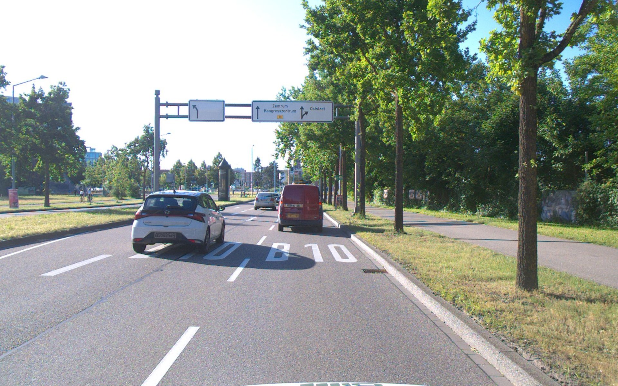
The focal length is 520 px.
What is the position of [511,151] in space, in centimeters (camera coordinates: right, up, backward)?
(1131, 212, -2970)

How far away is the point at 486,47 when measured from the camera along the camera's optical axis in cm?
846

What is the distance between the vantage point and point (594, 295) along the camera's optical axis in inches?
280

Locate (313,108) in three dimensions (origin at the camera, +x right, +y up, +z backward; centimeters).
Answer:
(-3, 474, -3191)

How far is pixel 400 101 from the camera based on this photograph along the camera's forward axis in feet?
53.0

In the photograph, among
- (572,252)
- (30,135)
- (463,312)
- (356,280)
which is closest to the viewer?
(463,312)

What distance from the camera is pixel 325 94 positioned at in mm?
36255

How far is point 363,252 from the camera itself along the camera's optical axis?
1302cm

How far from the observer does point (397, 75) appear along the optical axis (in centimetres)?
1509

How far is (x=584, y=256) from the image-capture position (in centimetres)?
1090

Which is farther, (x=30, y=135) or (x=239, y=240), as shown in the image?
(x=30, y=135)

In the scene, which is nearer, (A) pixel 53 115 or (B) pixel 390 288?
(B) pixel 390 288

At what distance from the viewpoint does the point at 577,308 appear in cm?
616

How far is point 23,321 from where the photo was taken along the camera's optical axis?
5.81 meters

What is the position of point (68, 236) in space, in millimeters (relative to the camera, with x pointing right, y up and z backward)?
(-7316, -1320, -15461)

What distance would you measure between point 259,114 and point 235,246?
18.9m

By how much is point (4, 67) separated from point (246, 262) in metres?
36.0

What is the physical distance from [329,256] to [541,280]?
5147 millimetres

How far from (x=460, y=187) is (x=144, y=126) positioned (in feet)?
176

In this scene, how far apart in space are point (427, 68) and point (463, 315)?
10.5m

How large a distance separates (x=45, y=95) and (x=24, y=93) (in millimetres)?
2072

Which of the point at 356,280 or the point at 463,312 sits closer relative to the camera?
the point at 463,312

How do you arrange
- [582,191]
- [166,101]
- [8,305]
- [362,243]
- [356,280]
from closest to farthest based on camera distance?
[8,305] → [356,280] → [362,243] → [582,191] → [166,101]
